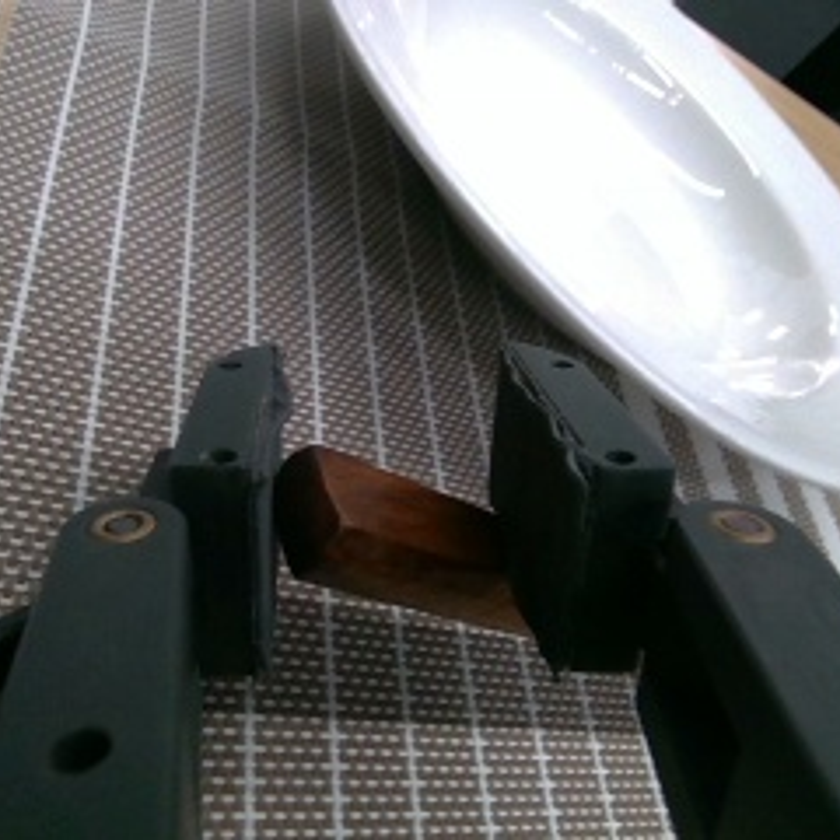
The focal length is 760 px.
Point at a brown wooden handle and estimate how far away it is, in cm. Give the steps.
Position in the image: (393, 540)
Endpoints: (388, 601), (422, 487)
Apparent size = sqrt((422 - 388)^2 + (601 - 487)^2) = 119 px
Real size ≈ 1.5 cm
Depth = focal length * real size / apparent size = 760 * 1.5 / 119 = 9.6 cm
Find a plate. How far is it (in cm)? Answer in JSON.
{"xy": [649, 225], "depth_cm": 23.5}
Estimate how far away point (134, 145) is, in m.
0.14
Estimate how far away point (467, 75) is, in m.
0.22
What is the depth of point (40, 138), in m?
0.13
